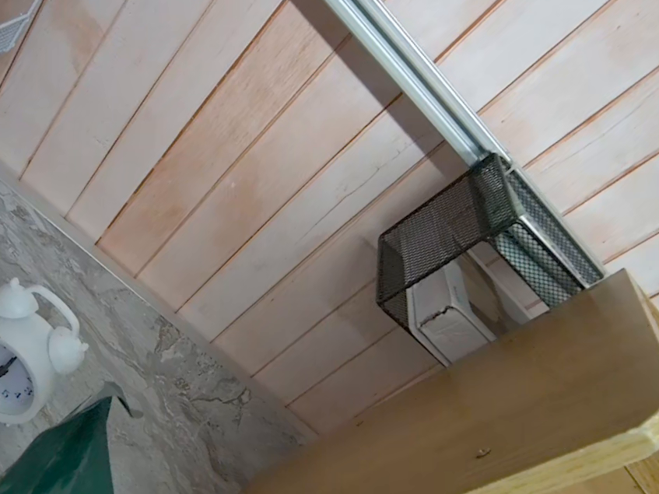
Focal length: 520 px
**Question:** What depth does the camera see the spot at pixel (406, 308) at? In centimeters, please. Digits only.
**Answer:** 49.3

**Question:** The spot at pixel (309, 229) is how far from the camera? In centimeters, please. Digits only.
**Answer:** 61.2

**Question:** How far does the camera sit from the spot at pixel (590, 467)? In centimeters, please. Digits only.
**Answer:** 23.1

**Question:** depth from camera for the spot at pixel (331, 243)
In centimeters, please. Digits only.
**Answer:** 62.0

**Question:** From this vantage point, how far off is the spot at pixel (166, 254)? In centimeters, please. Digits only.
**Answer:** 62.0

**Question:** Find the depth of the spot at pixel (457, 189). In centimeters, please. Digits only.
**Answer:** 52.9

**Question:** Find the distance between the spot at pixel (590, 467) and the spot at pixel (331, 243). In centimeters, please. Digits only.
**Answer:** 41.1

